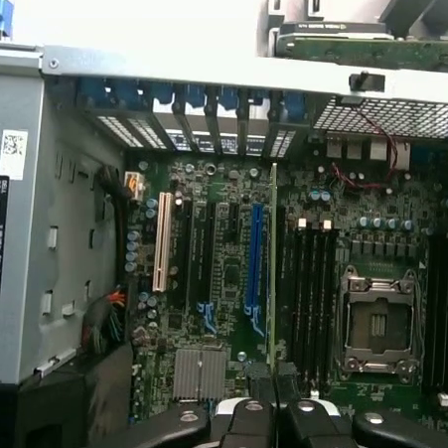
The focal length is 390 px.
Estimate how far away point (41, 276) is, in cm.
22.1
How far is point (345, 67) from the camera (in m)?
0.209
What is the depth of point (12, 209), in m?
0.205
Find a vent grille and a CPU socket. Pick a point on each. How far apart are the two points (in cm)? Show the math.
Vent grille: pixel (410, 119), depth ~ 28.4 cm
CPU socket: pixel (377, 306), depth ~ 35.1 cm
Offset in the image plane ~ 14.9 cm
Depth offset = 35.1 - 28.4 = 6.7 cm
Distance = sqrt(offset in the image plane**2 + depth offset**2) = sqrt(14.9**2 + 6.7**2) = 16.3 cm
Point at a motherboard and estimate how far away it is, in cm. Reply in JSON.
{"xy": [327, 261], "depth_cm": 35.2}
